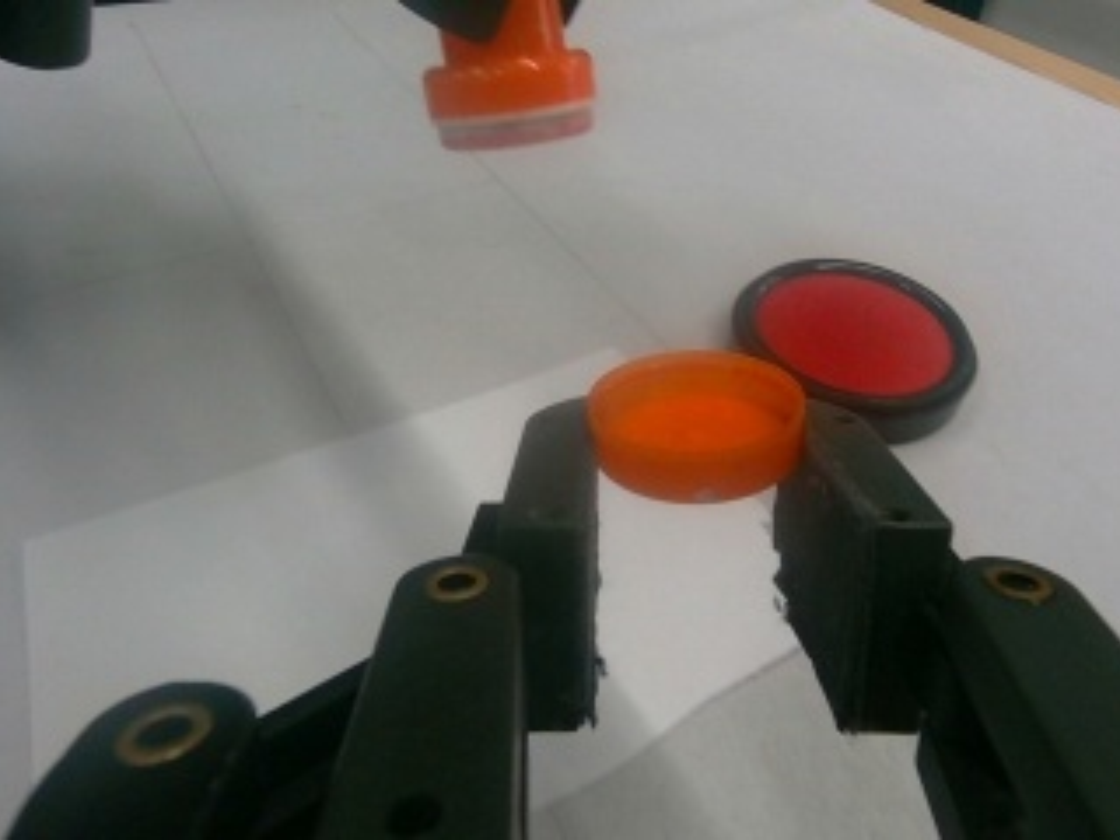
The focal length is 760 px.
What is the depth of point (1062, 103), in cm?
36.6
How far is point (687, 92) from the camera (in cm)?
35.1
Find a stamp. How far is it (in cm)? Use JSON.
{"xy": [509, 82], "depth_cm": 10.7}
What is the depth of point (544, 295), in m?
0.240
